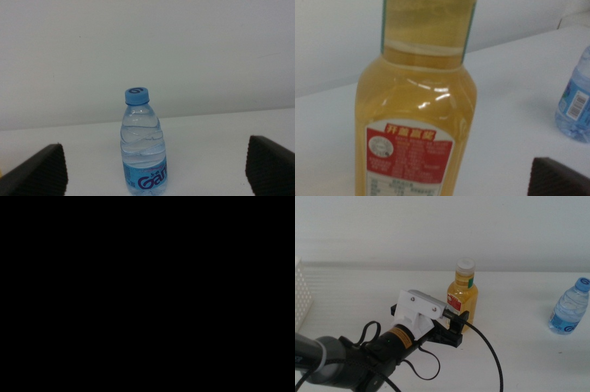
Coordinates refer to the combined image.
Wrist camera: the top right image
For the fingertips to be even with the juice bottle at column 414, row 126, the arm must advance twenty-two millimetres.
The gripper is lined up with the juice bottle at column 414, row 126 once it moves two millimetres right and sixteen millimetres up.
